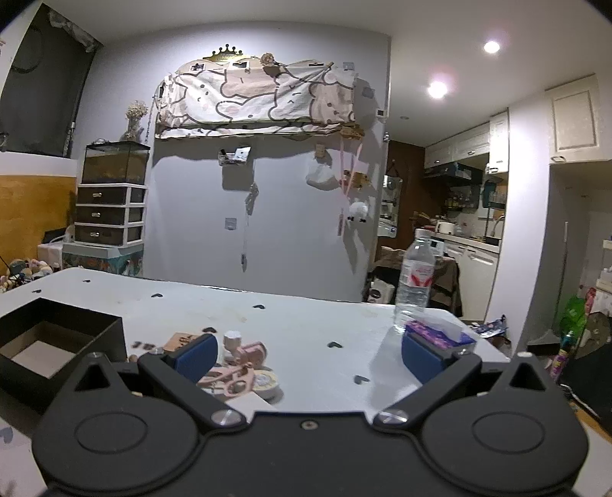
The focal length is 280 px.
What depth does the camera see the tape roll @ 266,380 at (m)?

0.342 m

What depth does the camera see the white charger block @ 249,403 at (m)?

0.276 m

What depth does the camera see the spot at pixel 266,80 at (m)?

1.126 m

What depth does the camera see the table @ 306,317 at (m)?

0.624 m

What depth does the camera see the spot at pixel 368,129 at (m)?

1.206 m

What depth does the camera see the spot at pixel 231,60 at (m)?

1.108 m

